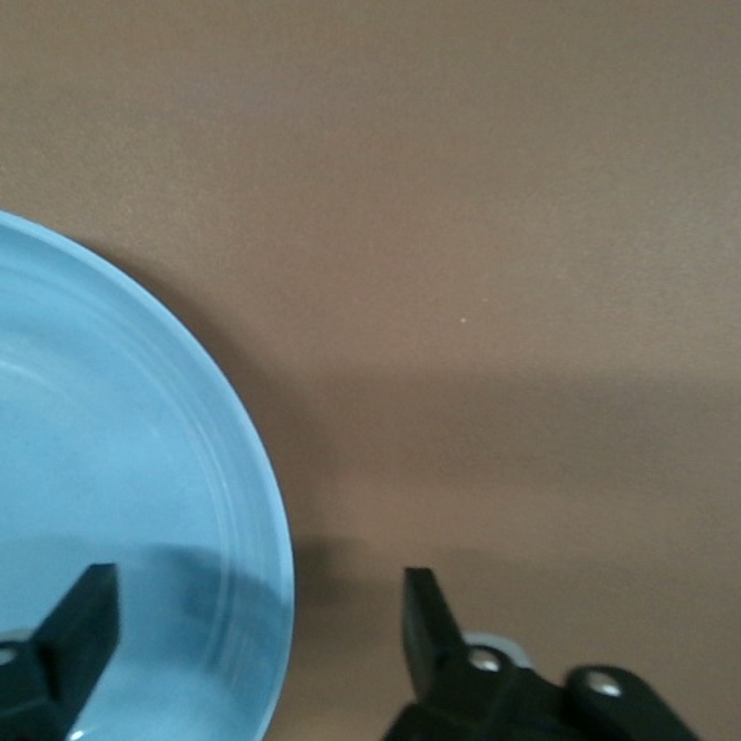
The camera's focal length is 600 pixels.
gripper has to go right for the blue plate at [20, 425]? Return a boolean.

False

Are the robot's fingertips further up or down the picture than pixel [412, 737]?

Up.

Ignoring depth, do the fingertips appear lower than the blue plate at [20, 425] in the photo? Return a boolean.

True.

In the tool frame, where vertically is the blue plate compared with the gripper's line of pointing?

2 inches up.

